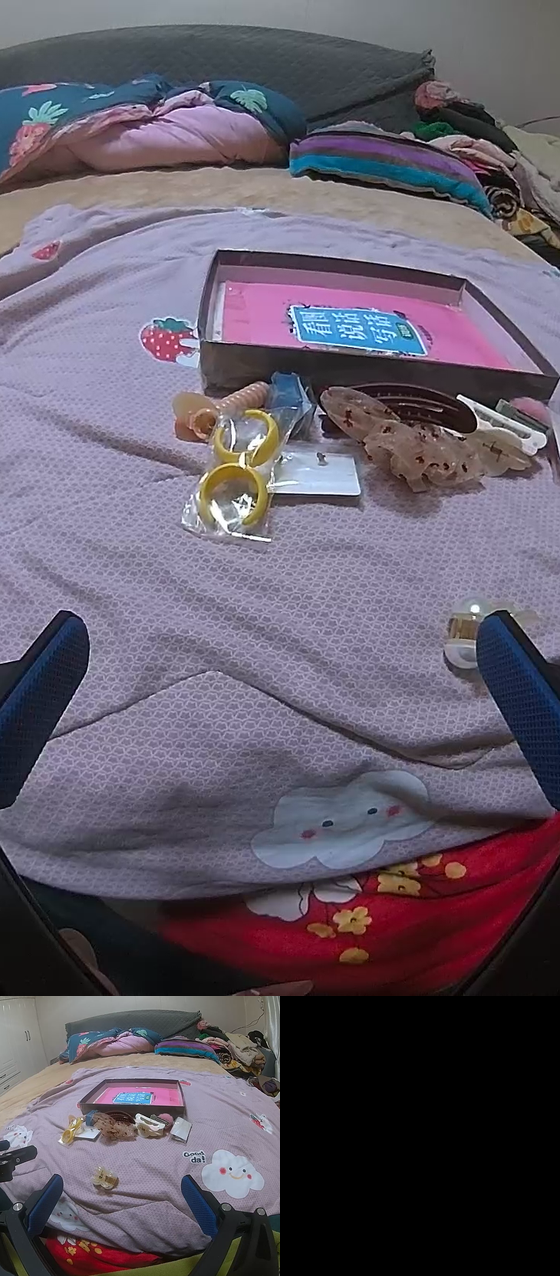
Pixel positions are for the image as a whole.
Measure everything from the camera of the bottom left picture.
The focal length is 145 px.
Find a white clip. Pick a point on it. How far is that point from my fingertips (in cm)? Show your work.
Where the fingertips would meet: at (123, 1175), depth ~ 12.9 cm
White clip: at (148, 1126), depth ~ 31.3 cm
Forward = object depth - fingertip depth = 31.3 - 12.9 = 18.4 cm
Right of the fingertips ~ 5.5 cm
Down from the fingertips ~ -5.7 cm
Total distance = sqrt(forward**2 + right**2 + down**2) = sqrt(18.4**2 + 5.5**2 + (-5.7)**2) = 20.0 cm
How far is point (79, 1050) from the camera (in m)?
1.26
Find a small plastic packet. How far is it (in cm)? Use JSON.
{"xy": [180, 1128], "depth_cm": 31.4}
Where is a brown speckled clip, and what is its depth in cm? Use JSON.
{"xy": [113, 1127], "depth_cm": 32.5}
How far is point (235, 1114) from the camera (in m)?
0.35
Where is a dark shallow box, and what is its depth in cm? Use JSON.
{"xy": [180, 1109], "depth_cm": 34.4}
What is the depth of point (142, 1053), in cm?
128.3
